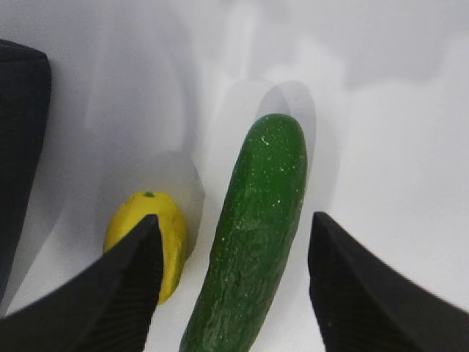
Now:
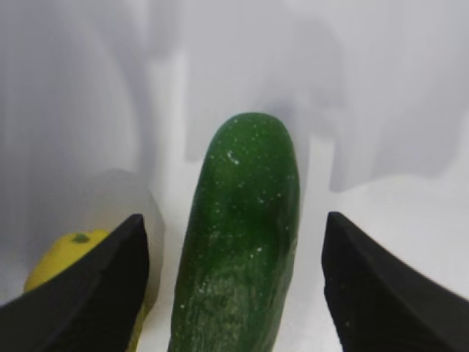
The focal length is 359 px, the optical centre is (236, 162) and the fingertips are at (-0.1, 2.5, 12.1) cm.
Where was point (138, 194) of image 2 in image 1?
[185, 168]
